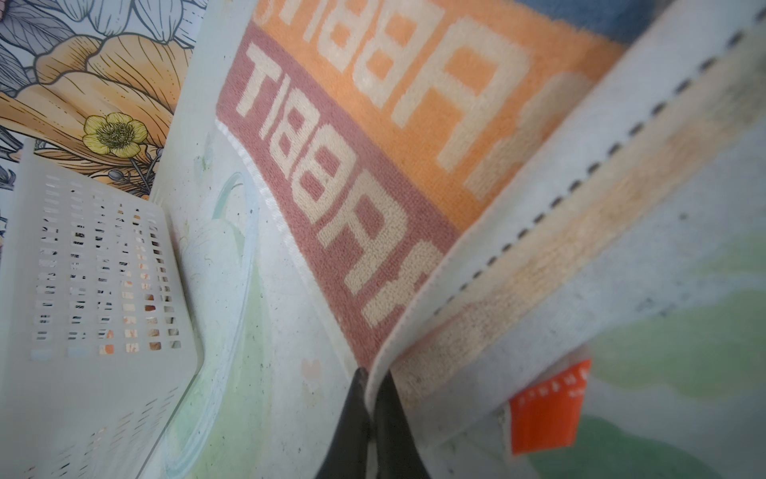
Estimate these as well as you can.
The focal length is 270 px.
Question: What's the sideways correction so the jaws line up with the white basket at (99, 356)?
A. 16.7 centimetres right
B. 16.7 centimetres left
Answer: B

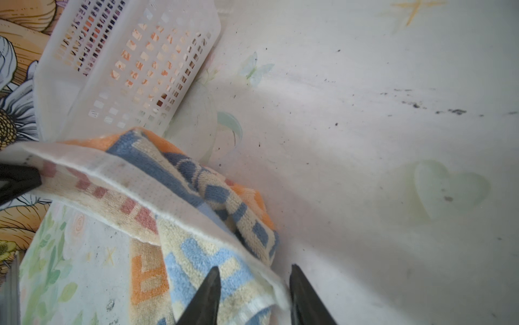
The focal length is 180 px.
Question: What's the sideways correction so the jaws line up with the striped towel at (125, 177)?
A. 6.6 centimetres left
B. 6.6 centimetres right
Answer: A

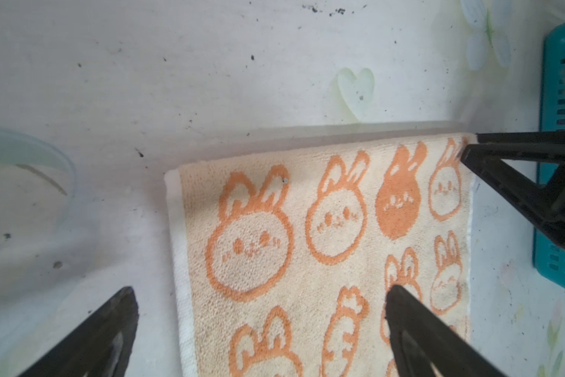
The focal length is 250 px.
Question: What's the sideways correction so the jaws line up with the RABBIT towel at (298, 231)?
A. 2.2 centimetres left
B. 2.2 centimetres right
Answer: B

